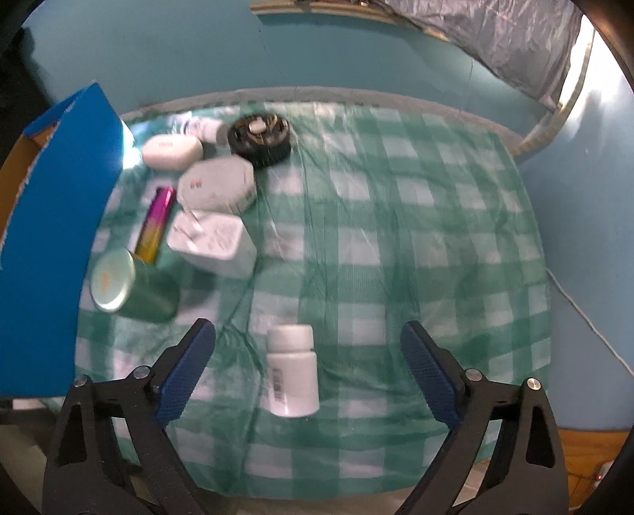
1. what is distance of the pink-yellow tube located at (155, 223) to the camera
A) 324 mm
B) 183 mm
B
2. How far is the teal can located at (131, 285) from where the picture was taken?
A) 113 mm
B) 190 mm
A
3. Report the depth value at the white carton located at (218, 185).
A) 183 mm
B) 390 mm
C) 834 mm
A
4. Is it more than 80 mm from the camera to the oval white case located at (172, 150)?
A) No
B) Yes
B
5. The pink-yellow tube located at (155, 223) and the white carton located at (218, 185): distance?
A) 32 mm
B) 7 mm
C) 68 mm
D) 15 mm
C
